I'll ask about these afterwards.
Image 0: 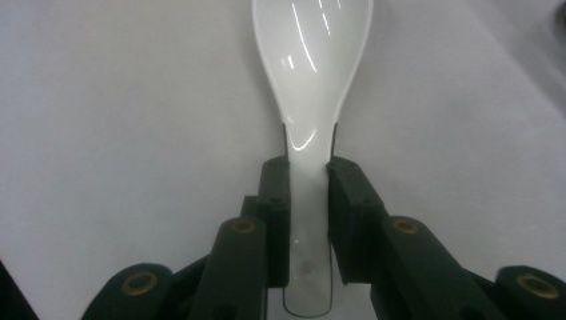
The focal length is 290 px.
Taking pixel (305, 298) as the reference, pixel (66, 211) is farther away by 2.5 centimetres.
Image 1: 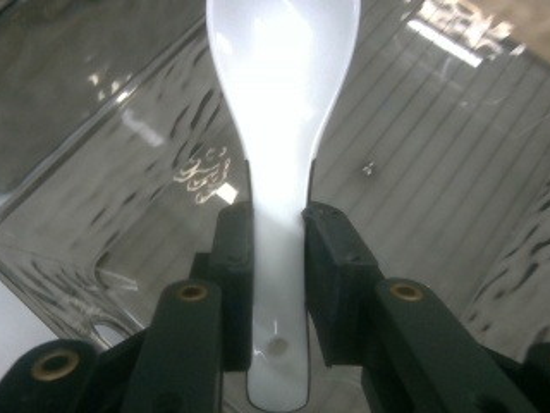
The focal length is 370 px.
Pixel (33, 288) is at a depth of 10.5 centimetres.
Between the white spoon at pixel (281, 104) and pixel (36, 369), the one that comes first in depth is pixel (36, 369).
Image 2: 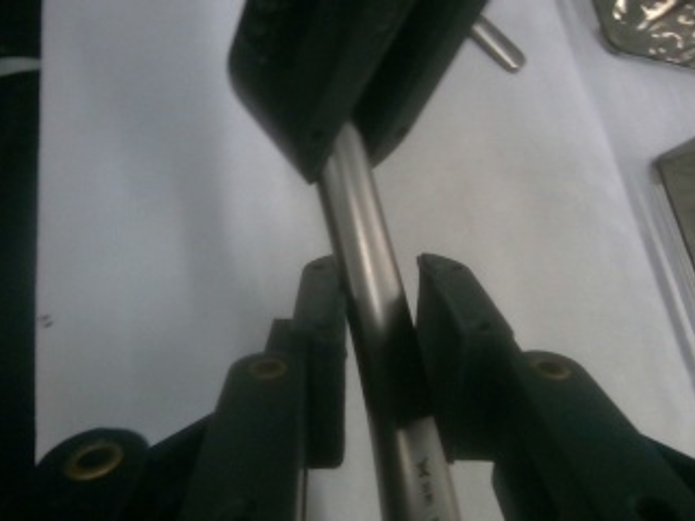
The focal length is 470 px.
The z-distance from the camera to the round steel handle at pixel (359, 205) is 8.9 centimetres.
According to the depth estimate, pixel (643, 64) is 25.1 centimetres from the camera.
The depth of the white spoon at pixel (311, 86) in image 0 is 9.0 centimetres.
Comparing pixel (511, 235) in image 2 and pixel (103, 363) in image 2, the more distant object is pixel (511, 235) in image 2.
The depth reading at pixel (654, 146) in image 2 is 23.2 centimetres.
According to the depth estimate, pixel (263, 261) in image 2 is 13.4 centimetres from the camera.
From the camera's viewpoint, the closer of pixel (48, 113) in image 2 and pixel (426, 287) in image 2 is pixel (426, 287) in image 2.
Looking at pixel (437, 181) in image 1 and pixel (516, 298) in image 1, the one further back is pixel (437, 181) in image 1.
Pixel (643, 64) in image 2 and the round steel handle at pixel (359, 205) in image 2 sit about 24.3 centimetres from each other.
